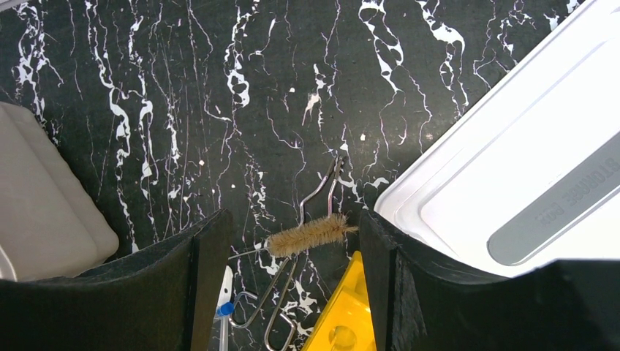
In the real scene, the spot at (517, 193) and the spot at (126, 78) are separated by 17.6 inches, point to point.
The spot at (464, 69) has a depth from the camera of 11.5 inches.
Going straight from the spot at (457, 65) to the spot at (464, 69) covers 0.3 inches.
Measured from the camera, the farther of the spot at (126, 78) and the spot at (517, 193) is the spot at (126, 78).
